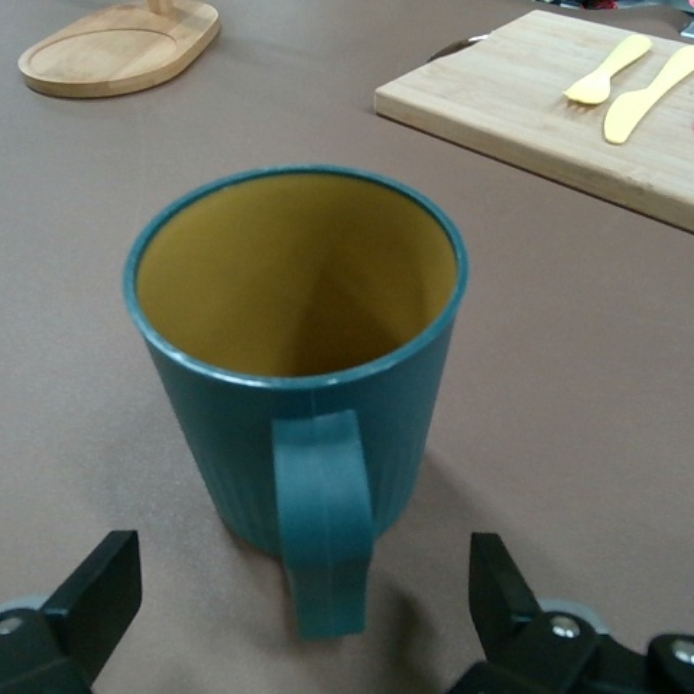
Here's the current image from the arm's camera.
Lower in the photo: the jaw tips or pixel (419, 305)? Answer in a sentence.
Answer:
In the photo, the jaw tips appear lower than pixel (419, 305).
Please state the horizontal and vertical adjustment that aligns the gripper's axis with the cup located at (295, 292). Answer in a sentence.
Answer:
To center the cup located at (295, 292) on the tool axis, the gripper moves 5 mm to the left and 80 mm up.
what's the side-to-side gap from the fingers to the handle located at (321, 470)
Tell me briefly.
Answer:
Probably 7 mm to the right.
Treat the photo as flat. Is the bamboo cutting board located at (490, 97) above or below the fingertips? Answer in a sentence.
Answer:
The bamboo cutting board located at (490, 97) appears above the fingertips in the photo.
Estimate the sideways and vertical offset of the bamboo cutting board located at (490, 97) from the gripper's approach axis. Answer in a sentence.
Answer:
You'd move 114 mm to the right and 219 mm up.
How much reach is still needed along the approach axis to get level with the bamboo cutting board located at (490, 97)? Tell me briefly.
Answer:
About 242 mm along the axis.
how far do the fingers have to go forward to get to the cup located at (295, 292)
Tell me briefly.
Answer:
Something like 33 mm.
